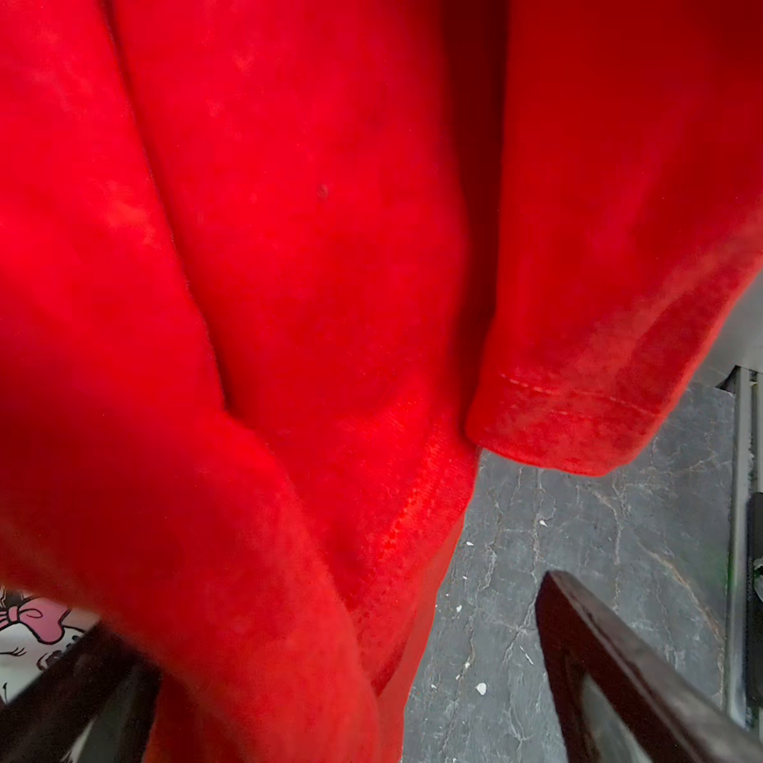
In which vertical direction, as seen in the image, should the gripper move to get closer to the red fabric located at x=274, y=264?

Up.

Looking at the picture, is the red fabric located at x=274, y=264 to the right or to the left of the fingertips?

Left.

